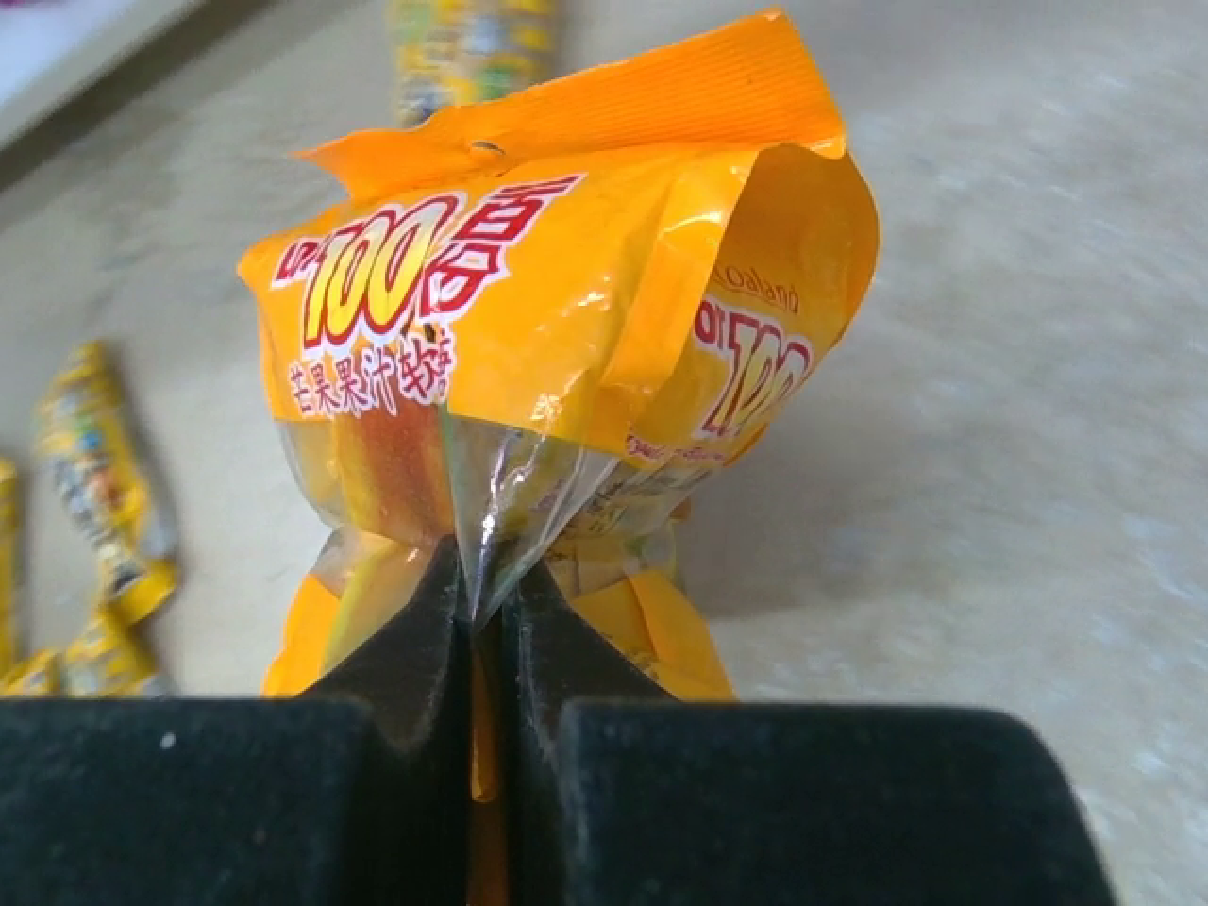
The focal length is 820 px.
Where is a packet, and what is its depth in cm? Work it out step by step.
Pixel: (85, 438)
Edge pixels: (61, 372), (155, 609)
Apparent size = sqrt((155 - 61)^2 + (609 - 372)^2) = 255 px
Real size ≈ 12.0 cm
Distance = focal length * real size / apparent size = 820 * 12.0 / 255 = 38.6 cm
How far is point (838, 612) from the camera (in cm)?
22.9
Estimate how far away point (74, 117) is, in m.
0.414
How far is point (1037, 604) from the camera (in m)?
0.206
